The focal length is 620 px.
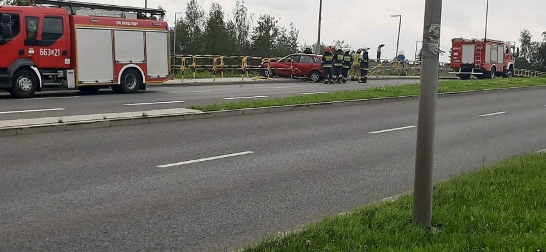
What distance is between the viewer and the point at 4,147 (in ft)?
32.2

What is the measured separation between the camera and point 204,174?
8.21 metres

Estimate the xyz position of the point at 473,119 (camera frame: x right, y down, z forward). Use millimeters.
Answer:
(5197, -166, 16141)

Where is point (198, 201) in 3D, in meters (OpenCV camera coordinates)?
(-0.81, 0.82, 6.81)

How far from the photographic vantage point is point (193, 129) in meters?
12.6

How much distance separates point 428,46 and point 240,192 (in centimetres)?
314

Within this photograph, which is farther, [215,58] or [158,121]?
[215,58]

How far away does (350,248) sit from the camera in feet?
15.5

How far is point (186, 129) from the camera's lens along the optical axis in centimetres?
1254

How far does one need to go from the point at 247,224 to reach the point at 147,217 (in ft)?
3.22

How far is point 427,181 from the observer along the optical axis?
5.18 metres

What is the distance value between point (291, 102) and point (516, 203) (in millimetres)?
11517

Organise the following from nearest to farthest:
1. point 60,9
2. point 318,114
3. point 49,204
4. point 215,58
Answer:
1. point 49,204
2. point 318,114
3. point 60,9
4. point 215,58

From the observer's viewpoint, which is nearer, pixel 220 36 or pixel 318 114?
pixel 318 114

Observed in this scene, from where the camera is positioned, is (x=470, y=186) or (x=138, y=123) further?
(x=138, y=123)

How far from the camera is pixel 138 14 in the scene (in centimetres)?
2339

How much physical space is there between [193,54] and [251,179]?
4472 centimetres

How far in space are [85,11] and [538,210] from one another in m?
18.3

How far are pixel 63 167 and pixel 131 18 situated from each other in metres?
15.1

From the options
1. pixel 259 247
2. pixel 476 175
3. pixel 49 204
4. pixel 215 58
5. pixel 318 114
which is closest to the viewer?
pixel 259 247

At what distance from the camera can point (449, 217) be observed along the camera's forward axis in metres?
5.63

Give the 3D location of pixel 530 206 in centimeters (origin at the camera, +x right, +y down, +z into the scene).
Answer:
(250, 78, 605)

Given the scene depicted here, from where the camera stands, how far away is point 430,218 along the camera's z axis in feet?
17.4
